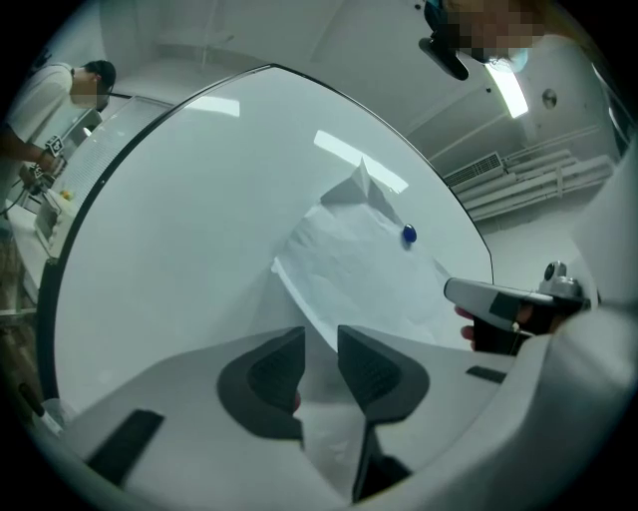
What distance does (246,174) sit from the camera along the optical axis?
0.137 m

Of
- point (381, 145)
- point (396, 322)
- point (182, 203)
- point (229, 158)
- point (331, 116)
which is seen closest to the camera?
point (182, 203)

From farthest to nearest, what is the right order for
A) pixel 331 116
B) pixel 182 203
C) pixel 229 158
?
pixel 331 116 > pixel 229 158 > pixel 182 203

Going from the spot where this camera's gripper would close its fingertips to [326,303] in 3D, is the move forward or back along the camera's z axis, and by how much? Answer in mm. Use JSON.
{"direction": "forward", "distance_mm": 26}

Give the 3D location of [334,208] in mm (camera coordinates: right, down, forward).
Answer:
(16, -52, 163)

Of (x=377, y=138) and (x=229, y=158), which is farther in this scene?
(x=377, y=138)

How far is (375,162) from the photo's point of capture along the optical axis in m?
0.233

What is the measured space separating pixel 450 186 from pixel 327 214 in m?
2.204

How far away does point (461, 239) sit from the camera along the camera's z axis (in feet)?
1.098

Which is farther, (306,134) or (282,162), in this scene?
(306,134)

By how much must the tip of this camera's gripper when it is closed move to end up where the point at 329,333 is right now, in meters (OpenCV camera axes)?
(0.000, 0.019, 0.020)

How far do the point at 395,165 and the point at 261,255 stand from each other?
0.998 ft

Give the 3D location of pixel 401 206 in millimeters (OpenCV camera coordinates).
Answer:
(135, -82, 229)

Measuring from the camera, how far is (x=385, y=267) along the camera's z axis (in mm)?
178

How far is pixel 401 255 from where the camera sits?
0.198m

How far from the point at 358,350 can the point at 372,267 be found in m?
0.108

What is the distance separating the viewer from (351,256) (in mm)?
160

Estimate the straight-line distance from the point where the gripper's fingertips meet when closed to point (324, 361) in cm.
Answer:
5.1

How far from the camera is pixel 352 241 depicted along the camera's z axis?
165 mm

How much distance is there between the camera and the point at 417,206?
0.254 metres

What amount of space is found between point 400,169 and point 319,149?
186mm

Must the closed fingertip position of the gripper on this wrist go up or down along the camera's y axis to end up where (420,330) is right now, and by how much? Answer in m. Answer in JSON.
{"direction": "down", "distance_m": 0.058}

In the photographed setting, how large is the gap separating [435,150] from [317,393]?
2.622 meters

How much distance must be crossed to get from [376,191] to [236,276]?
194mm

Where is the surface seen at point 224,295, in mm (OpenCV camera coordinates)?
(-77, 33, 108)

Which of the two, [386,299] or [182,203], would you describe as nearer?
[182,203]

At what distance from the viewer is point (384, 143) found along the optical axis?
0.890ft
